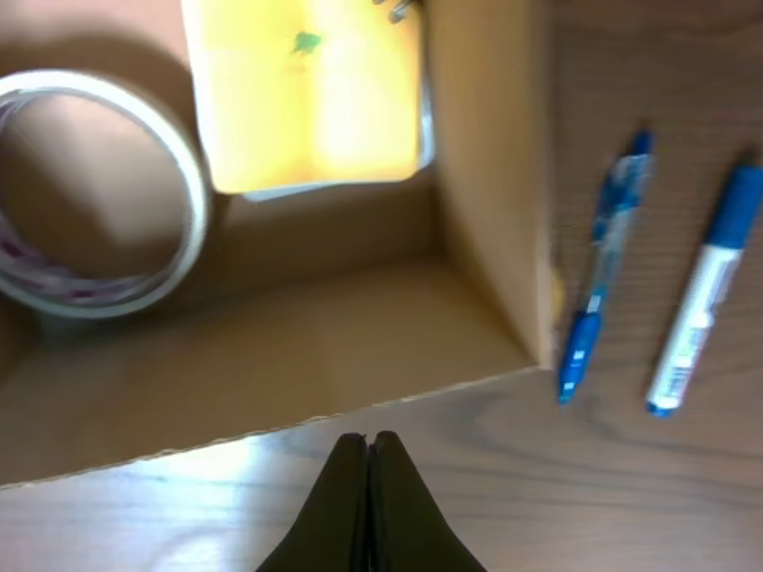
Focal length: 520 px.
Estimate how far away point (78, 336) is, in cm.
22.1
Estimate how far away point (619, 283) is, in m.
0.26
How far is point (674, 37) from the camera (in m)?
0.21
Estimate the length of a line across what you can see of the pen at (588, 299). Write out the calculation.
Physical size ~ 13.9 cm
Endpoints: (559, 398), (639, 132)
Size in pixels = sqrt((639 - 559)**2 + (398 - 132)**2) = 278 px
